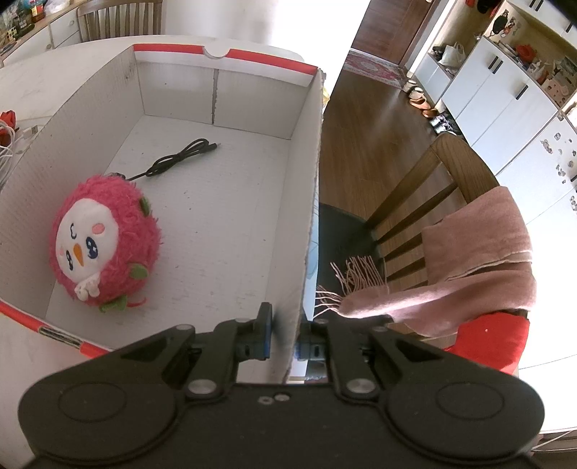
The picture puts pixel column 287, row 266 at a depth of 16.2 cm.
The estimated depth of pixel column 400, row 48 from the camera is 221.0 cm.
Comparing pixel column 271, row 40 with pixel column 513, row 218, the object at greater depth is pixel column 271, row 40.
Depth-wise, of pixel column 351, row 203 and pixel column 410, row 97, the nearer is pixel column 351, row 203.
Between pixel column 271, row 40 and pixel column 287, row 266, the distance is 126.1 cm.
From the viewpoint of this photo, pixel column 434, row 263 is 45.5 cm away.
